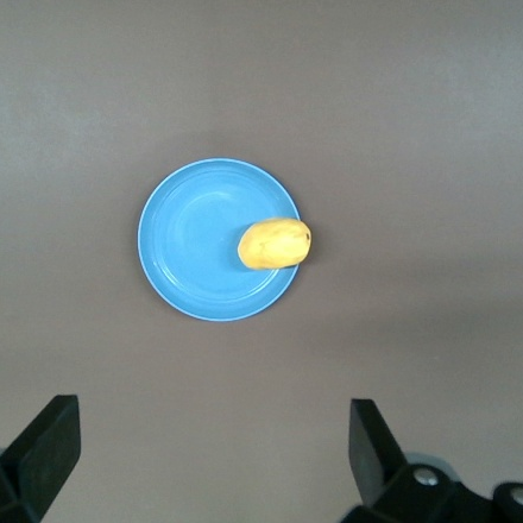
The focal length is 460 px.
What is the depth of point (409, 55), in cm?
55.3
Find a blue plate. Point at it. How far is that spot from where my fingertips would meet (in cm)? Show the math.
Where the fingertips would meet: pixel (218, 407), depth ≈ 16.4 cm
Blue plate: pixel (196, 214), depth ≈ 57.4 cm
Ahead = object depth − fingertip depth = 57.4 − 16.4 = 41.0 cm
Right of the fingertips ≈ -5.4 cm
Down from the fingertips ≈ -9.1 cm
Distance = √(ahead² + right² + down²) = √(41.0² + (-5.4)² + (-9.1)²) = 42.3 cm
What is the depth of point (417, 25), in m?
0.548
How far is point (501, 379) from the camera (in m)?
0.608
